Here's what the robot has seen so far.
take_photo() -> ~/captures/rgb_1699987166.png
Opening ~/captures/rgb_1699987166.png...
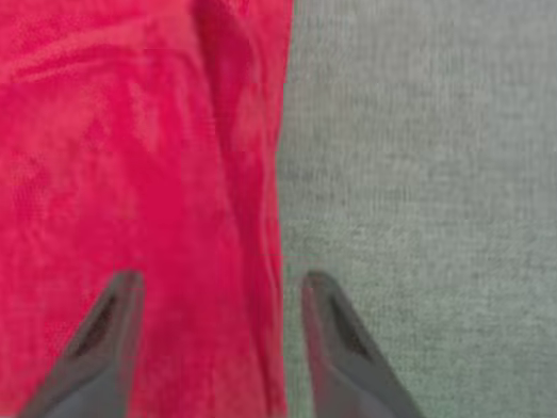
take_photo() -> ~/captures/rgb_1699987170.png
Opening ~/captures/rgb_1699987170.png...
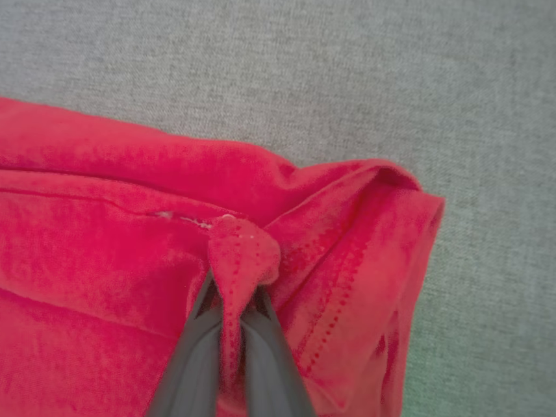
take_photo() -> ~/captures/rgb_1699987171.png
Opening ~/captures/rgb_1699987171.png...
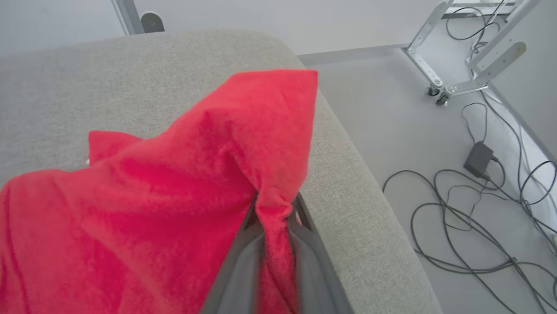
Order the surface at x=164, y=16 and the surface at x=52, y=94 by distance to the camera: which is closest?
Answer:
the surface at x=52, y=94
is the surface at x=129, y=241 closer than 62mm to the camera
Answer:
nope
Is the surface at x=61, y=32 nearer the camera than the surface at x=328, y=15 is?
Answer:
yep
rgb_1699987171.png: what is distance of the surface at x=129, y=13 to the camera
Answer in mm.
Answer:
about 432mm
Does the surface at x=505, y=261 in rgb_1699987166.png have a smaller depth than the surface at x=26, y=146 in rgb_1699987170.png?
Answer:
nope
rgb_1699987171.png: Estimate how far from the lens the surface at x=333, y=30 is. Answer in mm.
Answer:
about 680mm
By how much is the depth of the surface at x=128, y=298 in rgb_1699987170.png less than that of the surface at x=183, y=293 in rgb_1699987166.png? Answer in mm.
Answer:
21mm
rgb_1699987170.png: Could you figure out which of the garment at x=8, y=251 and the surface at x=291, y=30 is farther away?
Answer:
the surface at x=291, y=30
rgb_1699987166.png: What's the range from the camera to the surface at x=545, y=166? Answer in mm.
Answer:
about 144mm
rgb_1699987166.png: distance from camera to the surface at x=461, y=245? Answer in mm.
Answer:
about 138mm
